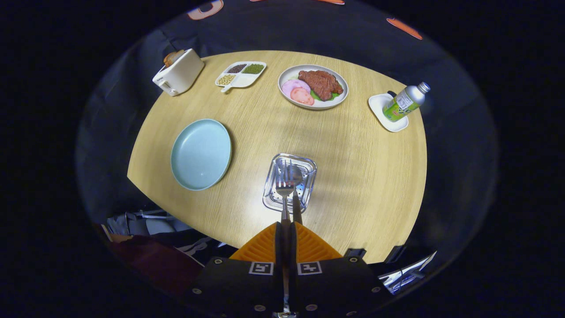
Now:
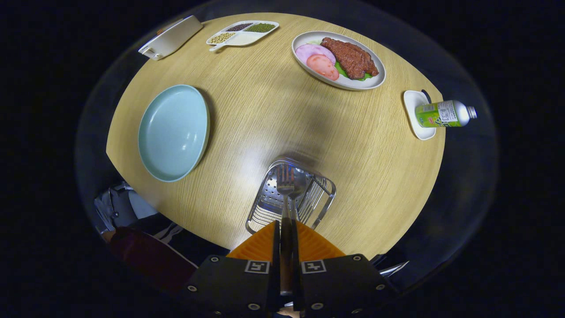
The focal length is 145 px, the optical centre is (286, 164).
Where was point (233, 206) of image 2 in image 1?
[251, 209]
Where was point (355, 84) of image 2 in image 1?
[327, 103]
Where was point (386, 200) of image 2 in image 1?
[379, 188]
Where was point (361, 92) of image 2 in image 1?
[333, 109]
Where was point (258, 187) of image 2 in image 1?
[268, 191]
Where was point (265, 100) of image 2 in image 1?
[267, 127]
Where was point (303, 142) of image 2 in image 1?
[297, 152]
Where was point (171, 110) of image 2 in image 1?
[198, 138]
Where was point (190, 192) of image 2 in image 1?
[216, 199]
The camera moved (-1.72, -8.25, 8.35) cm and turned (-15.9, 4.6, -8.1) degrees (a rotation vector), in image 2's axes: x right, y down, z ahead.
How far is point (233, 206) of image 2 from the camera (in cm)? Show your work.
Same point in image 1: (251, 209)
Lens distortion: too large to triangulate
Depth by eye ~ 25.0 cm
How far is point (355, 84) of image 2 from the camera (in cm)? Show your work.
Same point in image 1: (327, 103)
Lens distortion: too large to triangulate
Depth by eye ~ 20.9 cm
